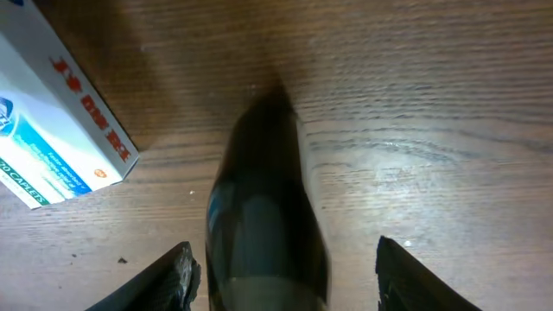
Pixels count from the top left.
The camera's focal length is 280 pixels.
With respect to the fingers, the white Panadol box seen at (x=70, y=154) is located on the left.
Measured from the fingertips, the dark bottle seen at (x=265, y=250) is 2.8cm away.
Aligning the fingers with the white Panadol box, as seen in the wrist camera, takes a vertical move of 2.5cm up.
Measured along the approach axis, the fingertips are short of the white Panadol box by 2.8cm.
